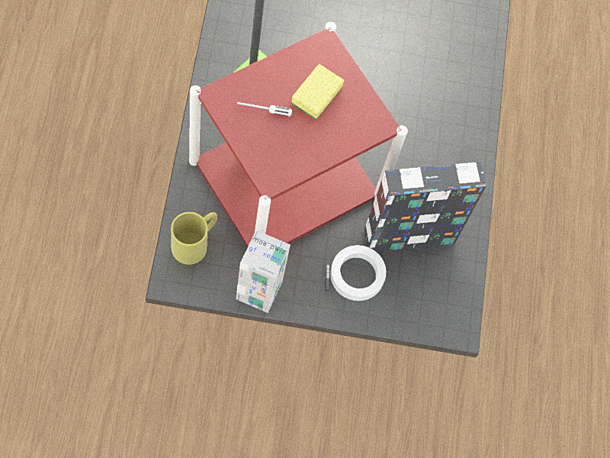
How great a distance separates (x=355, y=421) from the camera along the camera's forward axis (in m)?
3.23

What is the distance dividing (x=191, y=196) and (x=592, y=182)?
1544 mm

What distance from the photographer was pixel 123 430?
124.71 inches

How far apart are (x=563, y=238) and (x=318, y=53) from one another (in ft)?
4.76

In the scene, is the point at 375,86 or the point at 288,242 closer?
the point at 288,242

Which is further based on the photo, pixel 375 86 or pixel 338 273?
pixel 375 86

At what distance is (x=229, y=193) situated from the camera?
97.42 inches

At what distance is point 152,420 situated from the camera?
3185 millimetres

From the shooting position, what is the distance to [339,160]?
2.21 meters

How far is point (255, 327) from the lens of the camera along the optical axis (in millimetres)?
3311

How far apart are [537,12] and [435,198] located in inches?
68.10

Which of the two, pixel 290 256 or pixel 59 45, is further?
pixel 59 45

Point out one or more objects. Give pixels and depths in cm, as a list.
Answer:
- screwdriver [273,109]: 222.2 cm
- mug [191,237]: 244.1 cm

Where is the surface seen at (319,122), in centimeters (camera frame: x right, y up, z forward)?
(2.6, 19.6, 223.6)

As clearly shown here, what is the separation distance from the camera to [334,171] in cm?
251.6

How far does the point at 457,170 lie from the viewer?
88.34 inches

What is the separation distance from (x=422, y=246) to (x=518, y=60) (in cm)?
141.9

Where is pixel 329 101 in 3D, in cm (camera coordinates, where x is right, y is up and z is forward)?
(4.6, 23.5, 224.5)
